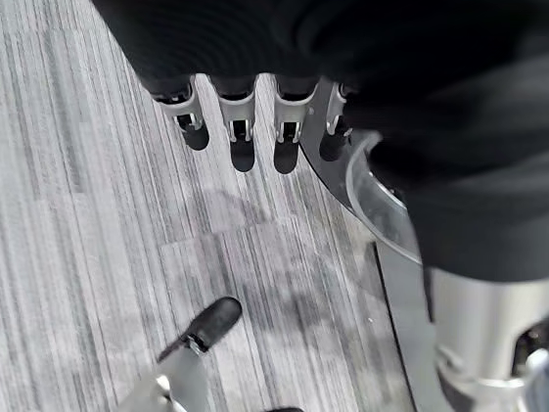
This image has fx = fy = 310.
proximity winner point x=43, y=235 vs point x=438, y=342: Point x=438, y=342.
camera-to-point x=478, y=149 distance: 6 cm.
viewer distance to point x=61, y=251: 53 cm.
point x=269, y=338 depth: 59 cm.
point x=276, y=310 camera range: 60 cm.
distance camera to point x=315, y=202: 66 cm.
